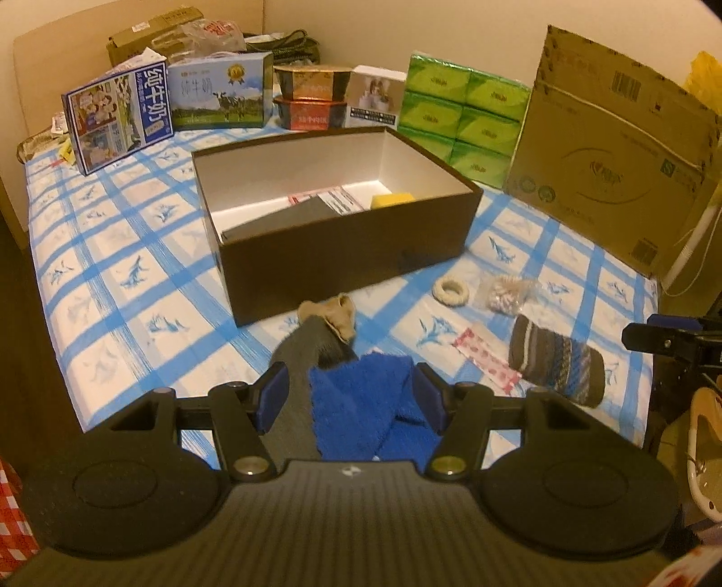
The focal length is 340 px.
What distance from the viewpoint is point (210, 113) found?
76.2cm

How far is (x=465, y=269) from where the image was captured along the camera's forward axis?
18.59 inches

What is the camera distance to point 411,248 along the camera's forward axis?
41.7 centimetres

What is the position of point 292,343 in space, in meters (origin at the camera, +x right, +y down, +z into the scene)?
(-0.053, 0.051, 0.298)

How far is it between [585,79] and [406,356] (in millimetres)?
594

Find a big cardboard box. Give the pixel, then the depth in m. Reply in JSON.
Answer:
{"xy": [618, 163], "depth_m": 0.456}

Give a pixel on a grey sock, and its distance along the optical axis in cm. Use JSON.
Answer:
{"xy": [312, 348], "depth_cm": 28.4}

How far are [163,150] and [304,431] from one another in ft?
2.487

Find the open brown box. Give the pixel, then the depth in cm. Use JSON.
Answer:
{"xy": [343, 253], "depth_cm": 36.3}

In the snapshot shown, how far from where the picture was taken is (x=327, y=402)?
0.843 feet

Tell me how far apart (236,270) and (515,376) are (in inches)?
12.62

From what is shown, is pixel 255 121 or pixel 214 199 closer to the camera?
pixel 214 199

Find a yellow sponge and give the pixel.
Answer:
(393, 199)

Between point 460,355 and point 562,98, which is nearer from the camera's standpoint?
point 460,355

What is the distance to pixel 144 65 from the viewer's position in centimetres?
57.5

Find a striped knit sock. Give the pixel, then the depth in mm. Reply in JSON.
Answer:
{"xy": [555, 366], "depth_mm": 332}

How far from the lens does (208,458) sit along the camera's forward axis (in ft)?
0.830

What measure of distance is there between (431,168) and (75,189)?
75.2 centimetres

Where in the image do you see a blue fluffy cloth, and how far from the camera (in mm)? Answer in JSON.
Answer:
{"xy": [366, 407], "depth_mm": 281}

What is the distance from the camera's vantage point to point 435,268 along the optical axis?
1.526ft

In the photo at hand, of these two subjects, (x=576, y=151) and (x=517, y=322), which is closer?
(x=517, y=322)

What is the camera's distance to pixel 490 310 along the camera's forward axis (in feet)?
1.375

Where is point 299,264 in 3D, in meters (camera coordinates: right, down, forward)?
(-0.052, -0.023, 0.343)
